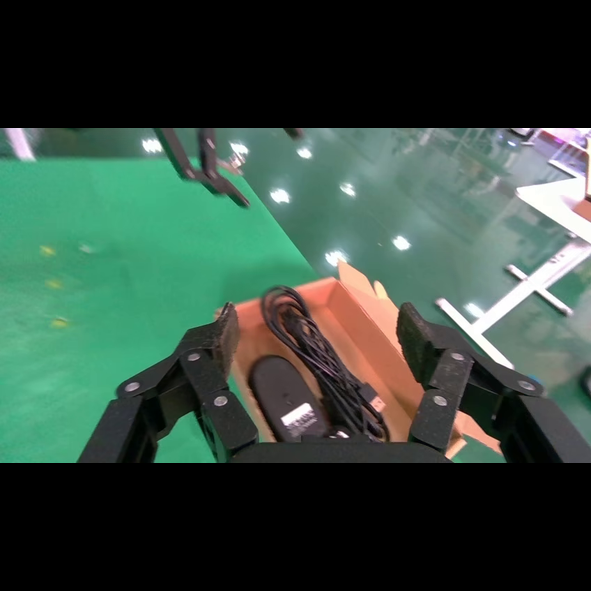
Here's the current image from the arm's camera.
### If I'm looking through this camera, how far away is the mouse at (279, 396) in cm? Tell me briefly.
34.9 cm or so.

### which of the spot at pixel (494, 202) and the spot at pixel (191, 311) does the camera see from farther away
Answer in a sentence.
The more distant is the spot at pixel (494, 202).

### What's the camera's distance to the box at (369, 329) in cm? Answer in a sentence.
I'd estimate 43.6 cm.

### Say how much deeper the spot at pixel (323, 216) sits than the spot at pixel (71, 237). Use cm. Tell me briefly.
Estimated 151.0 cm.

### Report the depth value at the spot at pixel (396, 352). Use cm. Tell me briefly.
Depth: 40.9 cm.

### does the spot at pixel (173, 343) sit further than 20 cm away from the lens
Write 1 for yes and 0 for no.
1

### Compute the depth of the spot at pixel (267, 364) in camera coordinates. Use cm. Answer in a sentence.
It's 37.0 cm away.

